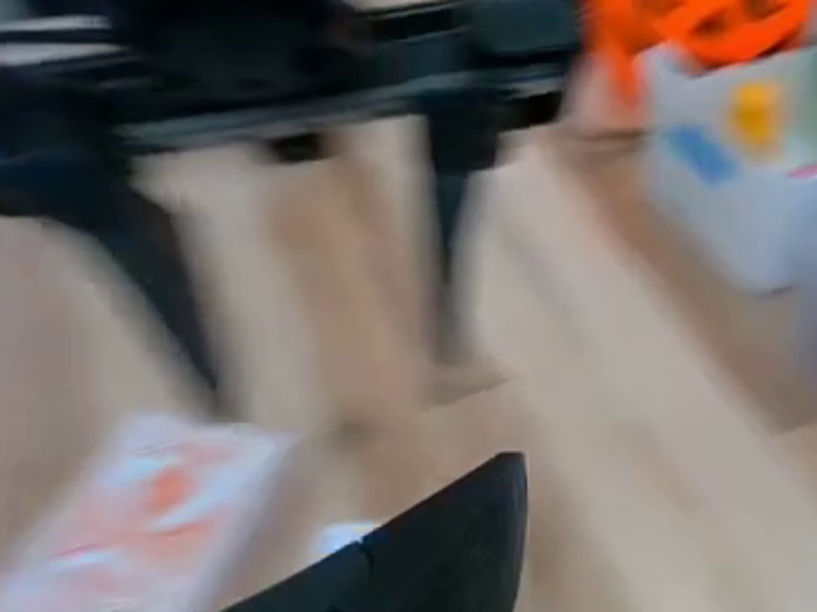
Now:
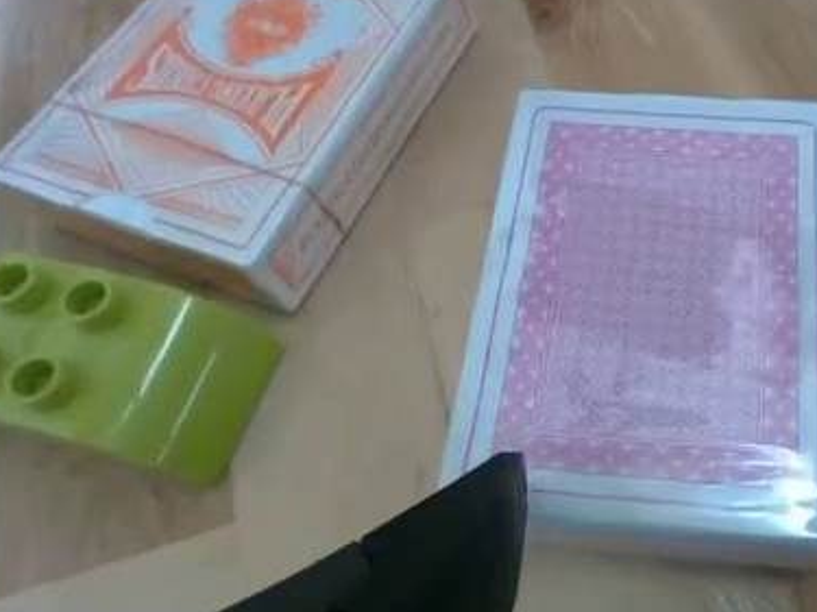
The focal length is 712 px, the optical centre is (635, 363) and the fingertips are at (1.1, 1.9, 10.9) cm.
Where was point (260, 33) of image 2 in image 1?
[157, 501]
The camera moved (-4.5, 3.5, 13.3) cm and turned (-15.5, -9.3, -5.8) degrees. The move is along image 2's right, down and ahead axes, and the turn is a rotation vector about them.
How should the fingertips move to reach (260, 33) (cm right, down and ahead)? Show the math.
Match in image 1: (157, 501)
Lens distortion: small
With the camera's turn undone = (157, 501) rotated by (15.5, 9.3, 5.8) degrees = (311, 264)
Disparity in y = 264 - 33 = 231 px
Pixels from centre = 264 - 363 = -99 px
Depth = (focal length · move down - pixels from centre · move ahead) / disparity = (712 · 3.5 - (-99) · 13.3) / 231 = (2492 - (-1316.7)) / 231 = 3808.7 / 231 = 16.5 cm
Right of the camera = (x - centre x) · depth / focal length = (260 - 635) · 16.5 / 712 = -8.7 cm
Down from the camera = (y - centre y) · depth / focal length = (33 - 363) · 16.5 / 712 = -7.6 cm
Offset = (right, down, depth) - fingertips = (-8.7, -7.6, 16.5) - (1.1, 1.9, 10.9) = (-9.8, -9.5, 5.6) cm
Would closing now pinch that exact spot? no
